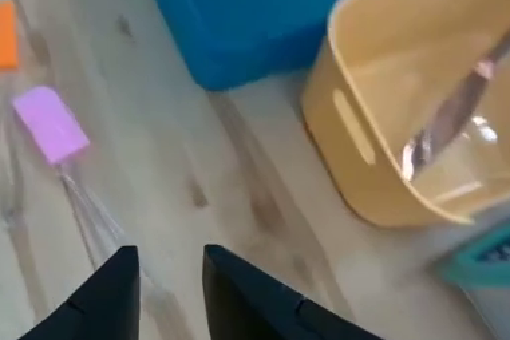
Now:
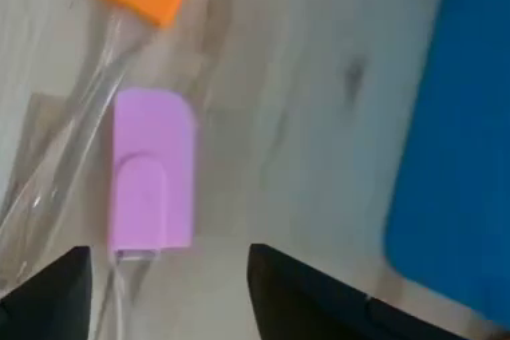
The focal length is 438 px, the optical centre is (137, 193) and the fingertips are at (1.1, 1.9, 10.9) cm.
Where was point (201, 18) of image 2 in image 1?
[31, 51]
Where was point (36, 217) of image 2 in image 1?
[11, 177]
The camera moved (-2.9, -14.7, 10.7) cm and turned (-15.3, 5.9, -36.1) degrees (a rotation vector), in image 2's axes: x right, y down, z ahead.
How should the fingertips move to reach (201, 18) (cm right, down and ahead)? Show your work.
In image 1: (31, 51)
Lens distortion: small
Corrected for the turn = (31, 51) rotated by (15.3, -5.9, 36.1) degrees = (129, -151)
Shift in y = -151 - 18 = -169 px
Pixels from centre = -151 - 193 = -344 px
Depth = (focal length * move down - pixels from centre * move ahead) / shift = (438 * (-14.7) - (-344) * 10.7) / (-169) = (-6438.6 - (-3680.8)) / (-169) = -2757.8 / (-169) = 16.3 cm
Right of the camera = (x - centre x) * depth / focal length = (201 - 137) * 16.3 / 438 = 2.4 cm
Down from the camera = (y - centre y) * depth / focal length = (18 - 193) * 16.3 / 438 = -6.5 cm
From the fingertips = (right, down, depth) - fingertips = (2.4, -6.5, 16.3) - (1.1, 1.9, 10.9) = (1.3, -8.4, 5.4) cm
Would closing now pinch that exact spot? no
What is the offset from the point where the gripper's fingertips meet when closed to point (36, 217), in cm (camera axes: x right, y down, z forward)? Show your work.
In image 1: (11, 177)
Lens distortion: small
Corrected for the turn = (11, 177) rotated by (15.3, -5.9, 36.1) degrees = (28, -35)
Shift in y = -35 - 217 = -252 px
Pixels from centre = -35 - 193 = -228 px
Depth = (focal length * move down - pixels from centre * move ahead) / shift = (438 * (-14.7) - (-228) * 10.7) / (-252) = (-6438.6 - (-2439.6)) / (-252) = -3999 / (-252) = 15.9 cm
Right of the camera = (x - centre x) * depth / focal length = (36 - 137) * 15.9 / 438 = -3.7 cm
Down from the camera = (y - centre y) * depth / focal length = (217 - 193) * 15.9 / 438 = 0.9 cm
From the fingertips = (right, down, depth) - fingertips = (-3.7, 0.9, 15.9) - (1.1, 1.9, 10.9) = (-4.8, -1.0, 5.0) cm
Would closing now pinch that exact spot? no
